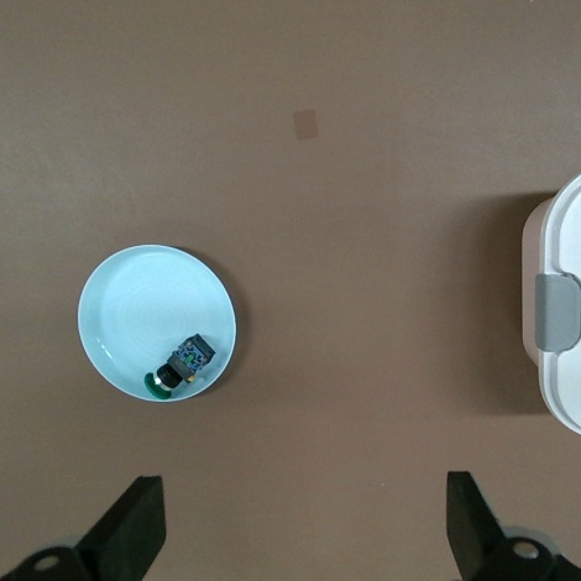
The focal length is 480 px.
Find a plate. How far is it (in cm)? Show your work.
Position in the image: (150, 297)
Opposite edges: (78, 323), (235, 323)
Apparent size = 235 − 78 = 157 px
Actual size ≈ 18.8 cm
Distance from the camera = focal length × actual size / apparent size = 480 × 18.8 / 157 = 57.5 cm
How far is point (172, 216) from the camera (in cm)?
54.9
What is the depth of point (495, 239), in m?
0.54
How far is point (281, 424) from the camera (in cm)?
58.6
